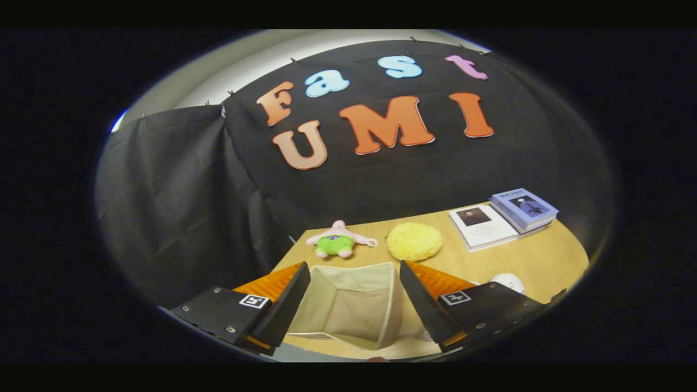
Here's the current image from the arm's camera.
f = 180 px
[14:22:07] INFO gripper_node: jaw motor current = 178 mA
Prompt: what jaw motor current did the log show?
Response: 178 mA

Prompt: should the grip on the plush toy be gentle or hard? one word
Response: Gentle

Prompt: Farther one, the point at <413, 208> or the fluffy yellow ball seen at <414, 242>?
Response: the point at <413, 208>

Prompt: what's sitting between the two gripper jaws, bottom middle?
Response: an open beige fabric bin

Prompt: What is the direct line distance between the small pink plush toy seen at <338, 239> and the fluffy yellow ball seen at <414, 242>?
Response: about 25.4 cm

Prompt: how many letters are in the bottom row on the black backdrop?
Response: There are three letters in the bottom row.

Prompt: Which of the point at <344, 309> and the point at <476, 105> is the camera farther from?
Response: the point at <476, 105>

